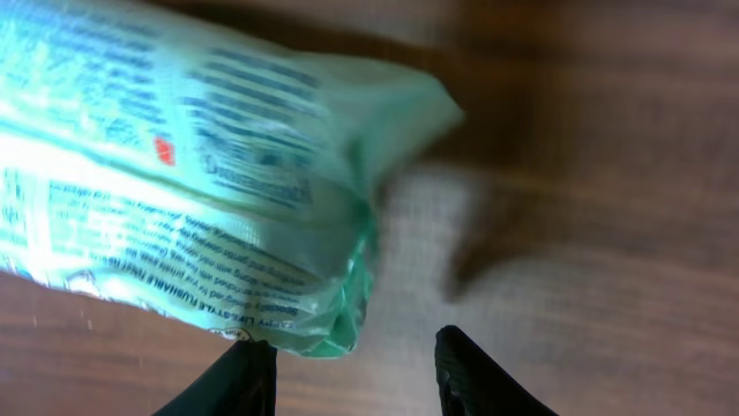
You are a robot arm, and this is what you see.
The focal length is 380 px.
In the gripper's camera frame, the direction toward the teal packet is up.
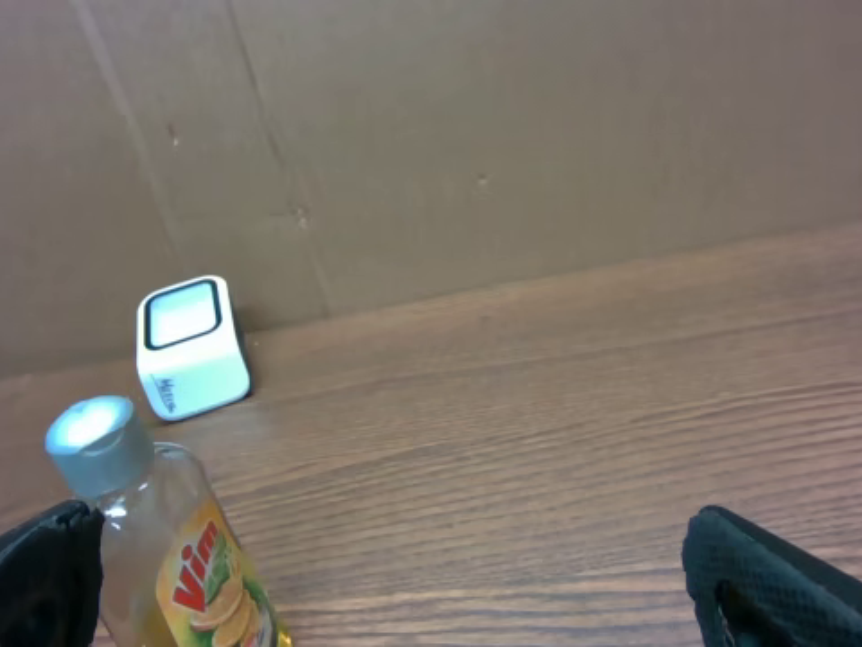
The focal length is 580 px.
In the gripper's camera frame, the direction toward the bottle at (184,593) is down.
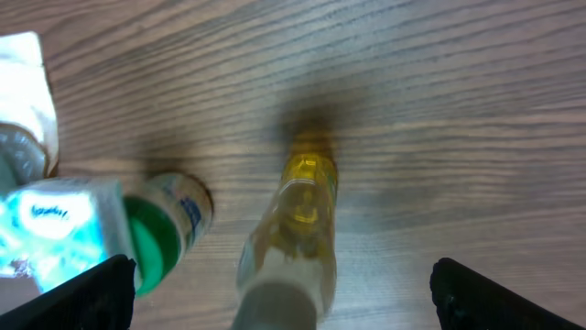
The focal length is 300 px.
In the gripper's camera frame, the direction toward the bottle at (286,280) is down.
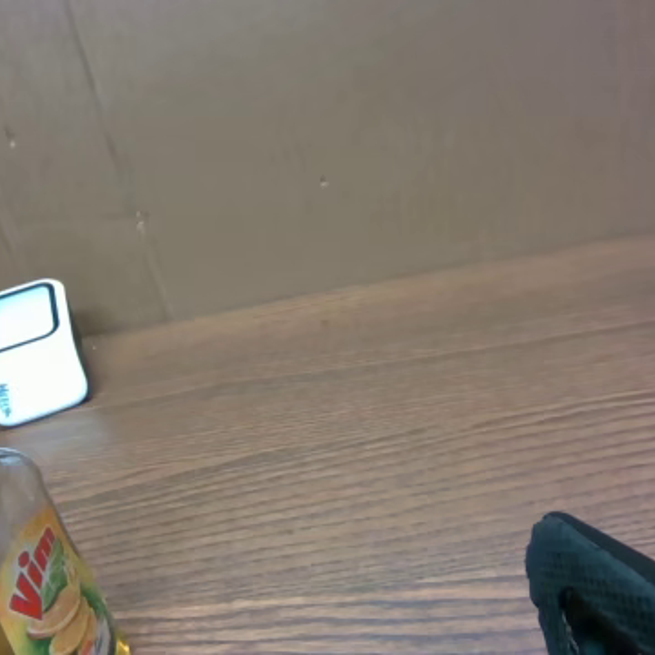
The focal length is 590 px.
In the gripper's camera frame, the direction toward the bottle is down.
